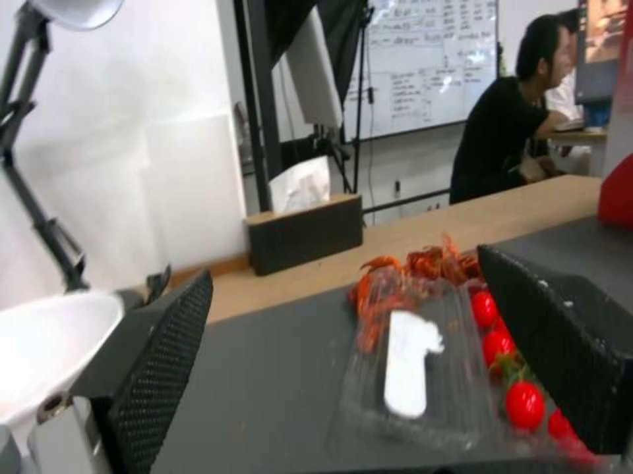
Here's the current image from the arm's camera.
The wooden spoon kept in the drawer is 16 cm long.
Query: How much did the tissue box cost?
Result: The photo can't tell me what the tissue box cost.
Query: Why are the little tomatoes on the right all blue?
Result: They're red, not blue.
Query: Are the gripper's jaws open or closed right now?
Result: They're open.
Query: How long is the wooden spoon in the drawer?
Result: 16 cm.
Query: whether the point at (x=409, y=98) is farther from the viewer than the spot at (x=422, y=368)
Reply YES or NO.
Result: YES.
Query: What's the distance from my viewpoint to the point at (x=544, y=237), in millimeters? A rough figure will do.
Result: 555
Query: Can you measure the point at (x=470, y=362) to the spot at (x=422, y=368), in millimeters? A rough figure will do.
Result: 41
